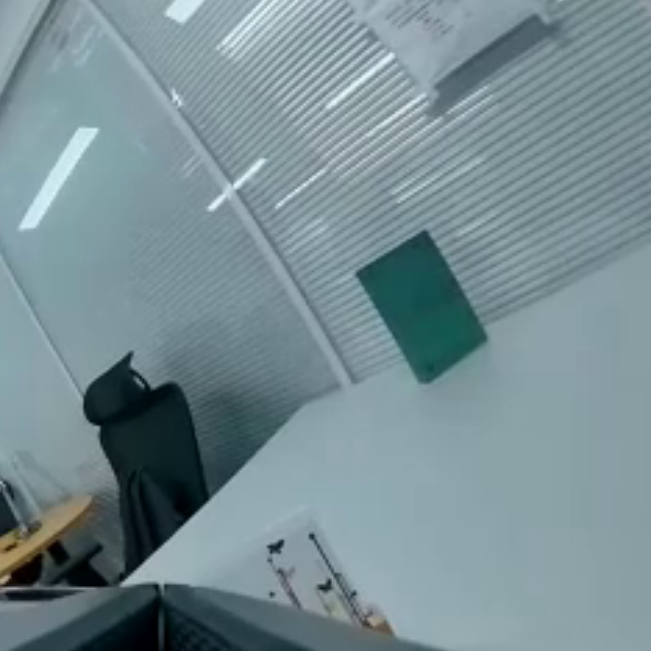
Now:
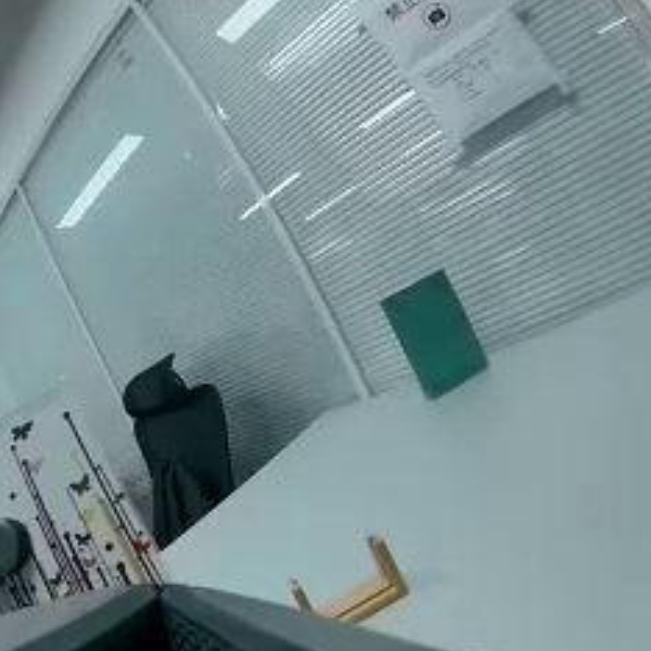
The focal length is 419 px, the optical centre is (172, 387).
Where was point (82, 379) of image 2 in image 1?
[46, 388]
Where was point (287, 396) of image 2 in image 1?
[261, 390]
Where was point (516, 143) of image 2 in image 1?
[496, 84]
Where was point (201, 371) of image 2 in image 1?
[166, 370]
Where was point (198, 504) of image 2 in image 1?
[170, 518]
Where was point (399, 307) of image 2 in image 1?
[378, 276]
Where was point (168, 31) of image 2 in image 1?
[107, 8]
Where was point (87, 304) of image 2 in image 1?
[43, 307]
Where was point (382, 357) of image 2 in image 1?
[363, 338]
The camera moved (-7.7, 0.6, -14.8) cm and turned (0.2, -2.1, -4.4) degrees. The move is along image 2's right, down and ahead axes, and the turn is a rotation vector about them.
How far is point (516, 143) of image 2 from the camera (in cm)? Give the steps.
Same point in image 1: (496, 84)
Lens distortion: too large to triangulate
Estimated depth ≈ 77.1 cm
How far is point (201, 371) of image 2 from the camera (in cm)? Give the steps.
Same point in image 1: (166, 370)
Lens distortion: small
Corrected for the turn = (166, 370) rotated by (-0.2, 2.1, 4.4) degrees = (183, 372)
Shift in x = 183 - 201 = -18 px
Pixels from centre = 183 - 172 = 11 px
Depth = (focal length × move right - pixels from centre × move ahead) / shift = (419 × (-7.7) - 11 × (-14.8)) / (-18) = (-3226.3 - (-162.8)) / (-18) = -3063.5 / (-18) = 170.2 cm
